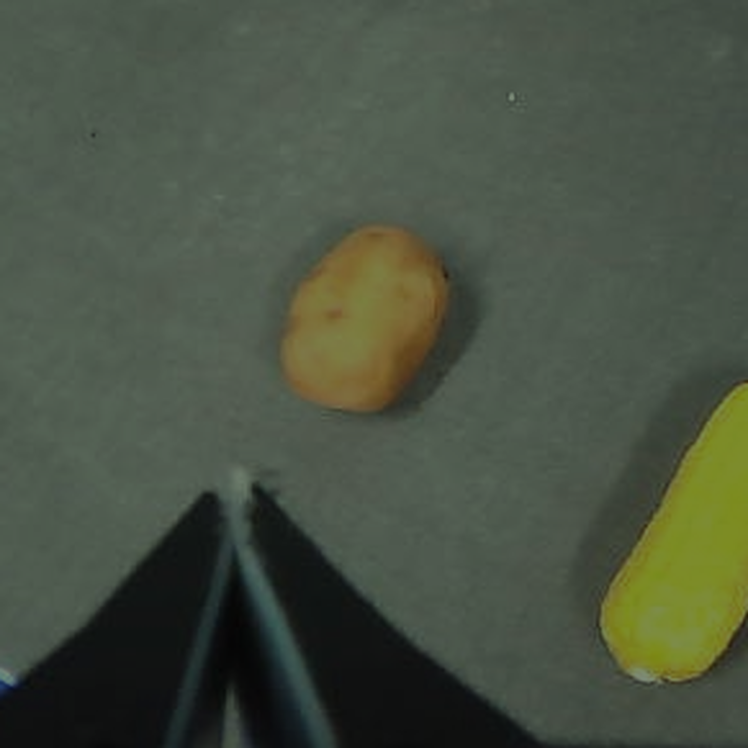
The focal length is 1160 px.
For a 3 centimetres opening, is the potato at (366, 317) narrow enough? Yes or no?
No.
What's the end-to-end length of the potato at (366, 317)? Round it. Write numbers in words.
Nine centimetres.
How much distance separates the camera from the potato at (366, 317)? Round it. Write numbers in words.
Forty-eight centimetres.
